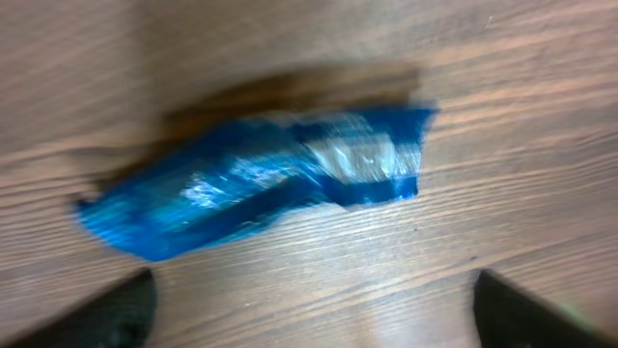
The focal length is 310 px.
**Distance from the end of the fingers to the blue wrapper, please. Roughly is fine. Tell me briefly.**
roughly 57 mm

